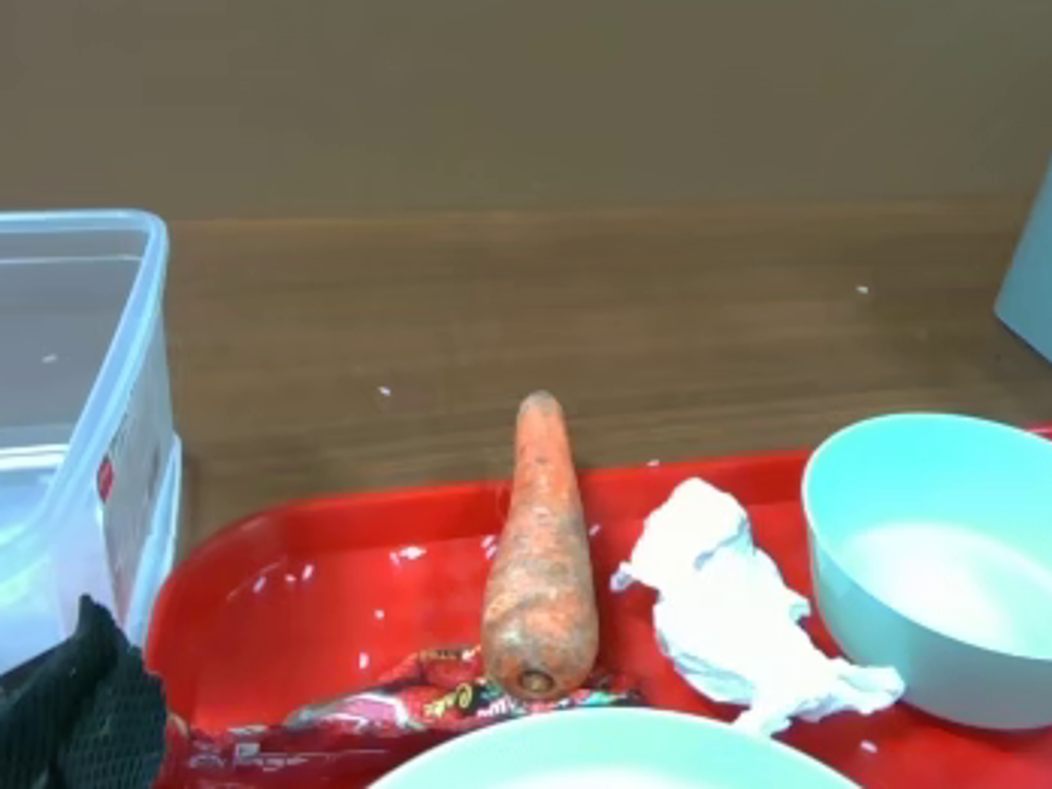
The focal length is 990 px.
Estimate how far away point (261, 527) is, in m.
0.337
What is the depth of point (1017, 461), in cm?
35.8
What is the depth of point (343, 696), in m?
0.290
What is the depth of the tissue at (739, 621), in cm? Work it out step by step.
Real size ~ 8.5 cm
Edges: (647, 521), (828, 716)
Apparent size = sqrt((828 - 647)**2 + (716 - 521)**2) = 266 px
Depth = focal length * real size / apparent size = 990 * 8.5 / 266 = 31.6 cm
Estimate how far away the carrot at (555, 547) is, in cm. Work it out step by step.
Real size ~ 2.7 cm
Edges: (500, 547), (587, 547)
Apparent size = 587 - 500 = 87 px
Depth = focal length * real size / apparent size = 990 * 2.7 / 87 = 30.7 cm
